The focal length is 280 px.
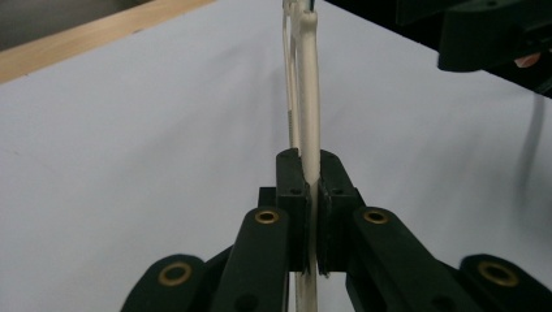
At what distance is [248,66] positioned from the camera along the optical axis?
330 mm

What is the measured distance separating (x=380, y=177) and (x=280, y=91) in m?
0.139

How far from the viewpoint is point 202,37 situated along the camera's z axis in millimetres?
359

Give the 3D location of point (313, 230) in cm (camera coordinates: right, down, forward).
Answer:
(1.1, 2.3, 8.8)

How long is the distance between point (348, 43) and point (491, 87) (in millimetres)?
184

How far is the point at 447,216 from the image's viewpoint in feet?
0.761

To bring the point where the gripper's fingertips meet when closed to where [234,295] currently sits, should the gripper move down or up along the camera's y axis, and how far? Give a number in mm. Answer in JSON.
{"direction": "down", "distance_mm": 17}

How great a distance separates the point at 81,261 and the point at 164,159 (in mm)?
94

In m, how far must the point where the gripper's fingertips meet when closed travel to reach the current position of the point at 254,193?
0.122

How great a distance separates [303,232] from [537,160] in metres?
0.318

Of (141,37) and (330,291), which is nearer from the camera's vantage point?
(330,291)

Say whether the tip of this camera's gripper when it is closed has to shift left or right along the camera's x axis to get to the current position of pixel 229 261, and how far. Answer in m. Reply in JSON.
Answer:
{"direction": "left", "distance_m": 0.019}

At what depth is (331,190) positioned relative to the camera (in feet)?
0.266

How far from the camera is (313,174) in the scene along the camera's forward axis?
0.295 feet

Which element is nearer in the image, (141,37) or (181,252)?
(181,252)

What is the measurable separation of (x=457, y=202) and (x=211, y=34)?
0.334 metres

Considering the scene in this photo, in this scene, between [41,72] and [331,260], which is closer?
[331,260]

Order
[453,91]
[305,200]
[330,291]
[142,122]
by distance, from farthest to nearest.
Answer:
[453,91] > [142,122] > [330,291] > [305,200]

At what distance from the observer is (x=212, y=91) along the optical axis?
29.9 centimetres

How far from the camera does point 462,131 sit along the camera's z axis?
0.293 meters

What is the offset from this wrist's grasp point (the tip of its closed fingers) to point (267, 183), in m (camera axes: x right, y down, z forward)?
(-0.017, 0.016, 0.123)

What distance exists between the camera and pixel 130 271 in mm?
186

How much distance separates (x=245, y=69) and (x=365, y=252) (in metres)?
0.294

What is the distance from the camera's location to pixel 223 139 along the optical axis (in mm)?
261

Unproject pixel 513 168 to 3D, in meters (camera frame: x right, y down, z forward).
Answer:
(0.227, 0.012, 0.269)

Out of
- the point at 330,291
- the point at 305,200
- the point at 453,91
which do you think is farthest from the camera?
the point at 453,91

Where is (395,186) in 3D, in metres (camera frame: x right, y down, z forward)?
(0.104, 0.027, 0.246)
